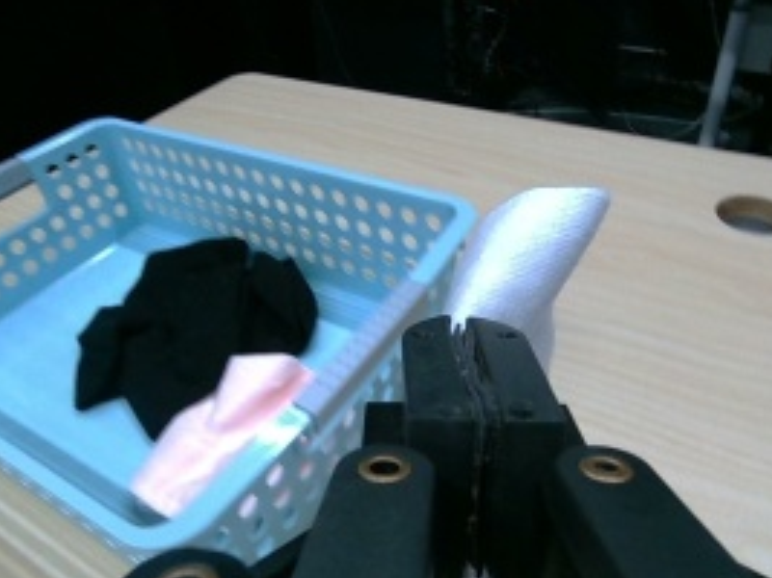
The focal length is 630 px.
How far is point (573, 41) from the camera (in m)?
1.647
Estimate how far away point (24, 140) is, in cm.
115.0
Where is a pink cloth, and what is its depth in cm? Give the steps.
Pixel: (212, 429)
Endpoints: (144, 502), (284, 356)
Size in pixels = sqrt((284 - 144)^2 + (502 - 356)^2) = 202 px
Physical size: about 9.0 cm
Distance from the camera = focal length * physical size / size in pixels = 630 * 9.0 / 202 = 28.1 cm
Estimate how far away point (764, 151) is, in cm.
101.4
